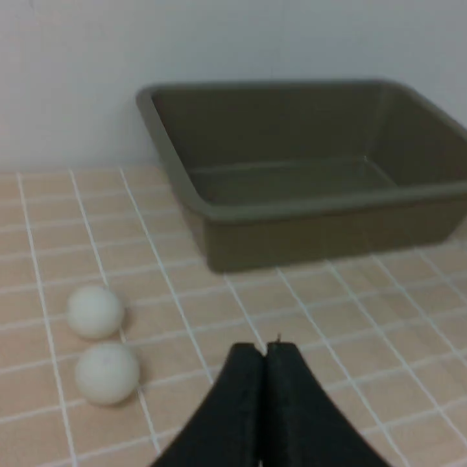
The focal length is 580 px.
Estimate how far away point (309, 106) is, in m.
0.626
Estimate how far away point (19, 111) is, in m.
0.541
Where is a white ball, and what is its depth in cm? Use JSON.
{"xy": [108, 364], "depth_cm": 35.4}
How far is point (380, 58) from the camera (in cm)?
65.0
